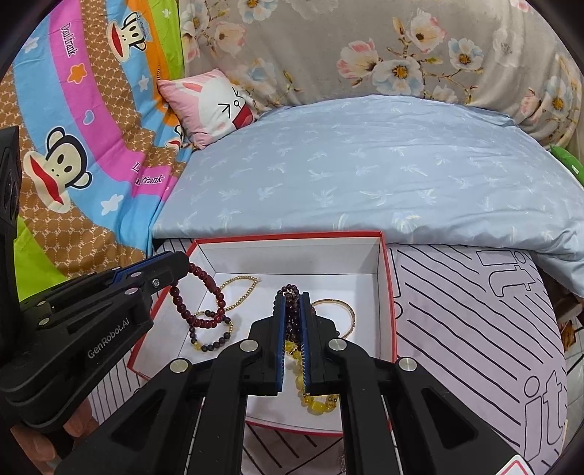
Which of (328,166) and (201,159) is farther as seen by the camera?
(201,159)

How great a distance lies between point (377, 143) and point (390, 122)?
20.5cm

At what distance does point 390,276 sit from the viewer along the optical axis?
176 mm

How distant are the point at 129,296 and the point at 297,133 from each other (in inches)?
25.23

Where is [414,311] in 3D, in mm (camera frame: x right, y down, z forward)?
(127, 69, 206)

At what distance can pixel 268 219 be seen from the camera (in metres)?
0.321

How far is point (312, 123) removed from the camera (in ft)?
2.153

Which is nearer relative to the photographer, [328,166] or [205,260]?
[205,260]

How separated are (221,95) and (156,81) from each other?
0.915 feet

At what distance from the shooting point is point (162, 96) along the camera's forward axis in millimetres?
620

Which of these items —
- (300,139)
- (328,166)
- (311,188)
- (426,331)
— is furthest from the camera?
(300,139)

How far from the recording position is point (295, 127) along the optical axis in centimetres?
65.5

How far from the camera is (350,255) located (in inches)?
9.54

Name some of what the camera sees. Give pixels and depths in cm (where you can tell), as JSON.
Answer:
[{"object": "fine gold-bead chain", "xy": [237, 289]}, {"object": "thin gold bangle", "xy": [349, 314]}, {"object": "cartoon monkey blanket", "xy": [72, 146]}, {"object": "pale lilac sheet", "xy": [474, 328], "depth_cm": 16.6}]

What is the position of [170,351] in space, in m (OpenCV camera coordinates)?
(-0.141, 0.121, 0.211)

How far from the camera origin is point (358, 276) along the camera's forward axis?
0.259 metres

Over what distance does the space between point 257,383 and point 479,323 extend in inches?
9.40

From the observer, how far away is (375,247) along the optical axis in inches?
8.95
